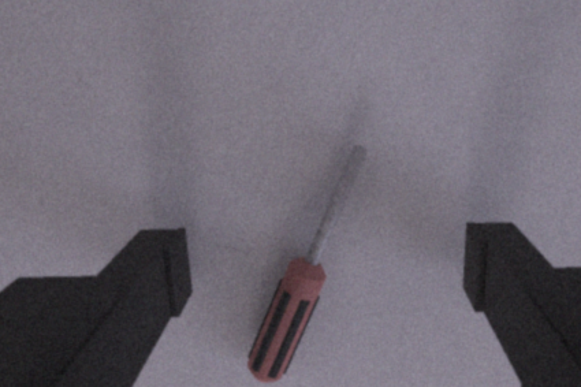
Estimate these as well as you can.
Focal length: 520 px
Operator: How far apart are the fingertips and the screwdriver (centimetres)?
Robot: About 1.2 cm straight-line.
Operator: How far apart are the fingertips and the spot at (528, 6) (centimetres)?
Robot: About 9.2 cm straight-line.
